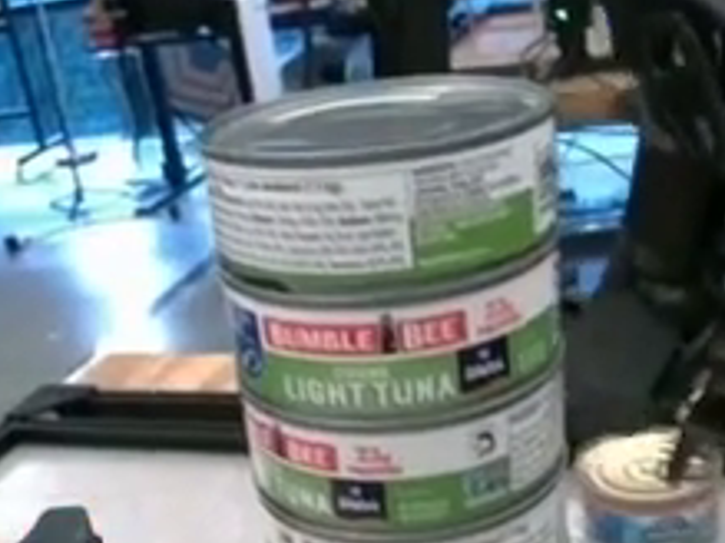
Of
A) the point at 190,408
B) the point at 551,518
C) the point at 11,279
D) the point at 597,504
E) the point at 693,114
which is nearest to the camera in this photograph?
the point at 551,518

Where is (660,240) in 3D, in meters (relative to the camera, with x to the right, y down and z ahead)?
(0.137, -0.014, 0.504)

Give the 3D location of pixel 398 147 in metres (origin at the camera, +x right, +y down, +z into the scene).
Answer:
(0.007, -0.025, 0.227)

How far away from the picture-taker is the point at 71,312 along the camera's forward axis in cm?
396.0

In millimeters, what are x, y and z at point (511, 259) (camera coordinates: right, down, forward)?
(33, -2, 242)

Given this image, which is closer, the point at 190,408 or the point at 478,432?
the point at 478,432

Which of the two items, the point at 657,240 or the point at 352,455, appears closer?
the point at 352,455

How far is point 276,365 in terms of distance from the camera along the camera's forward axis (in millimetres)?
251

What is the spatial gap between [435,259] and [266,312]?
0.042 m

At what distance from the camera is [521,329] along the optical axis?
0.819ft

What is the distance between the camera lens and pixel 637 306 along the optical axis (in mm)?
527

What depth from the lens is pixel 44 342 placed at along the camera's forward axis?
368.7 centimetres

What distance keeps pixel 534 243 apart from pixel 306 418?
0.066 m

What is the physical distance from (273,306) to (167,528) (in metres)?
0.551

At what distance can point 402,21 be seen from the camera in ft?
2.206

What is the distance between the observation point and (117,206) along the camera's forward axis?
5247 mm

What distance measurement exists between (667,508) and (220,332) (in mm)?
2998

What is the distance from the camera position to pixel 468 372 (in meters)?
0.244

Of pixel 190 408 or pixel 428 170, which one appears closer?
pixel 428 170

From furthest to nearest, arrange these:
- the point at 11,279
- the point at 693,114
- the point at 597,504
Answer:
the point at 11,279, the point at 597,504, the point at 693,114

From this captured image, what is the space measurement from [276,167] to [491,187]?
0.046 m

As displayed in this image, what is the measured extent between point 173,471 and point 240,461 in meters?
0.053

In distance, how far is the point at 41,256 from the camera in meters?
4.682
